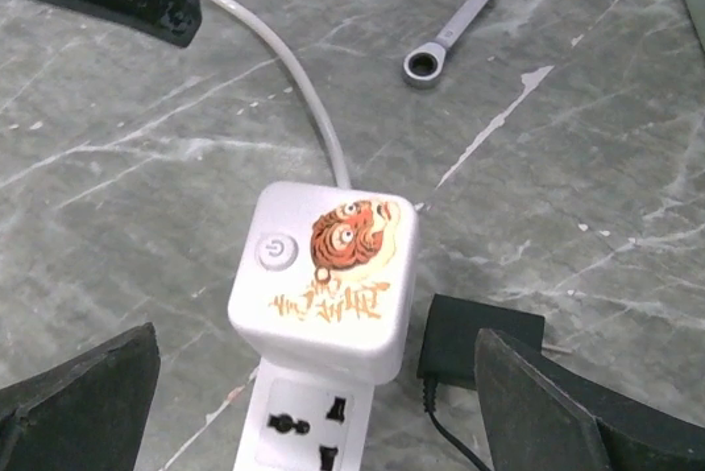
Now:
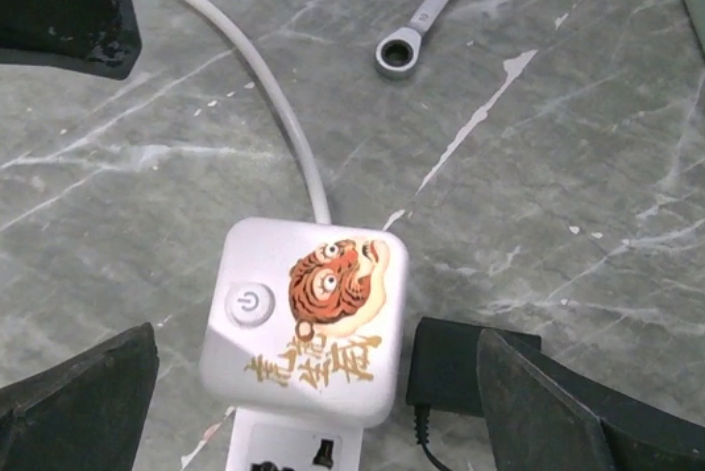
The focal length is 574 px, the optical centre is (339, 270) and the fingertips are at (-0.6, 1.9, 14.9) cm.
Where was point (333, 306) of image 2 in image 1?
[349, 255]
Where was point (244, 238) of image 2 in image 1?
[274, 197]
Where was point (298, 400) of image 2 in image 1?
[314, 339]
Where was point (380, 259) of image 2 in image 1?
[392, 217]
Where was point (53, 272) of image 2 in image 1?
[103, 245]
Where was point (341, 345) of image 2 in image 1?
[354, 288]
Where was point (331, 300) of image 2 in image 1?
[347, 250]
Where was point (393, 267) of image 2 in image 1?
[403, 225]
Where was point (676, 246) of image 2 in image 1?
[681, 246]
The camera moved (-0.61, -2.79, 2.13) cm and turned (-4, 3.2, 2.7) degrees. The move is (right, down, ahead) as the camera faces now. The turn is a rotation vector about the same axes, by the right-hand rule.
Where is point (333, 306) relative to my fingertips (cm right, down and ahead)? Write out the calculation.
Same point in image 1: (349, 255)
Lens distortion: small
Without the rotation = (349, 255) rotated by (4, -3.2, -2.7) degrees = (315, 215)
Disparity in y = 215 - 306 = -91 px
Pixels from centre = 215 - 270 = -55 px
Depth = (focal length * move down - pixels from centre * move ahead) / disparity = (574 * (-2.79) - (-55) * 2.13) / (-91) = (-1601.46 - (-117.15)) / (-91) = -1484.31 / (-91) = 16.3 cm
Right of the camera = (x - centre x) * depth / focal length = (333 - 339) * 16.3 / 574 = -0.2 cm
Down from the camera = (y - centre y) * depth / focal length = (306 - 270) * 16.3 / 574 = 1.0 cm
Offset = (right, down, depth) - fingertips = (-0.2, 1.0, 16.3) - (-0.6, 1.9, 14.9) = (0.4, -0.9, 1.4) cm
Is that point where the fingertips would close? no
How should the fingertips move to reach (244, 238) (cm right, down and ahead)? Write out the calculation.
Same point in image 1: (274, 197)
Lens distortion: small
Without the rotation = (274, 197) rotated by (4, -3.2, -2.7) degrees = (236, 159)
Disparity in y = 159 - 238 = -79 px
Pixels from centre = 159 - 270 = -111 px
Depth = (focal length * move down - pixels from centre * move ahead) / disparity = (574 * (-2.79) - (-111) * 2.13) / (-79) = (-1601.46 - (-236.43)) / (-79) = -1365.03 / (-79) = 17.3 cm
Right of the camera = (x - centre x) * depth / focal length = (244 - 339) * 17.3 / 574 = -2.9 cm
Down from the camera = (y - centre y) * depth / focal length = (238 - 270) * 17.3 / 574 = -1.0 cm
Offset = (right, down, depth) - fingertips = (-2.9, -1.0, 17.3) - (-0.6, 1.9, 14.9) = (-2.3, -2.9, 2.4) cm
Is that point where the fingertips would close? no
